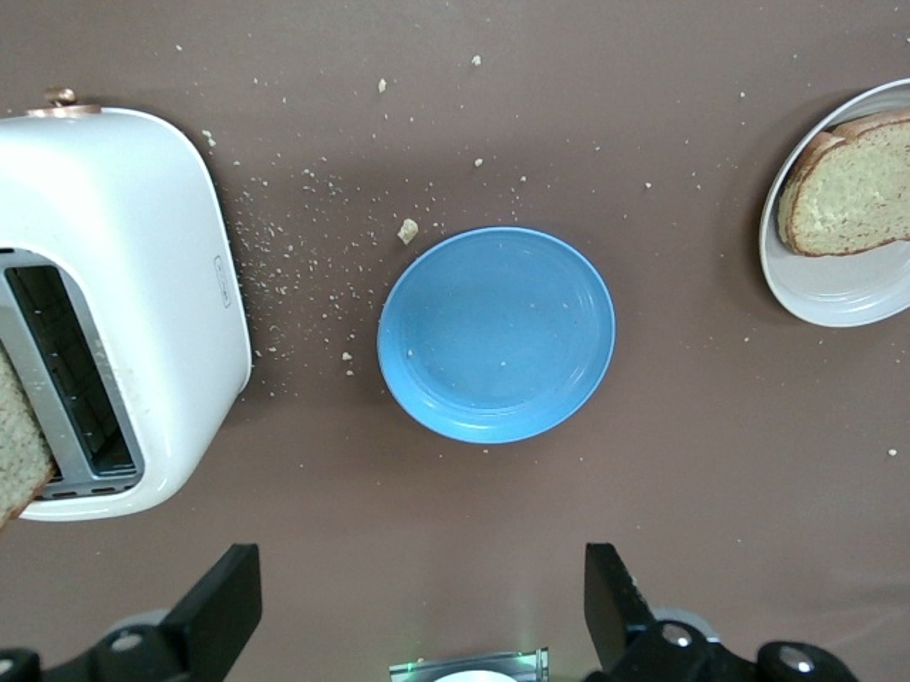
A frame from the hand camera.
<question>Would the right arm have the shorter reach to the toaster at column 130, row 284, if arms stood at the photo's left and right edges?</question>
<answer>No</answer>
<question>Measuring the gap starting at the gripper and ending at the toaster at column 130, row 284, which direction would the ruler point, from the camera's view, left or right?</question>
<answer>Left</answer>
